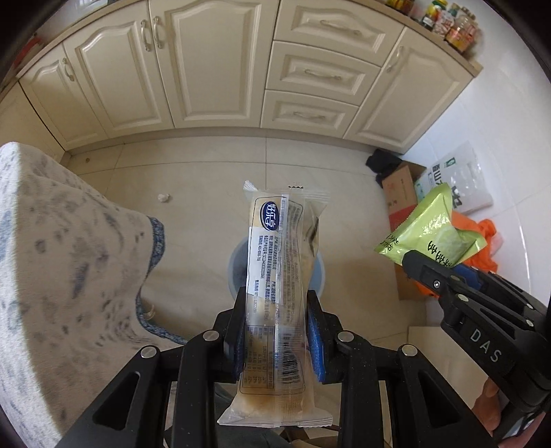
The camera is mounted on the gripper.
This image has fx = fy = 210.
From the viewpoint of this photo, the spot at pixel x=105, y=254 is 16.2 cm away.
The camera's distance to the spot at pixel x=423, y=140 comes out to 82.0 cm.
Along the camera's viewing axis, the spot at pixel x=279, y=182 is 89.6 cm out.
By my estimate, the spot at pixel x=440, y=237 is 11.5 cm from the camera.
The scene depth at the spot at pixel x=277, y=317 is 9.3 cm.
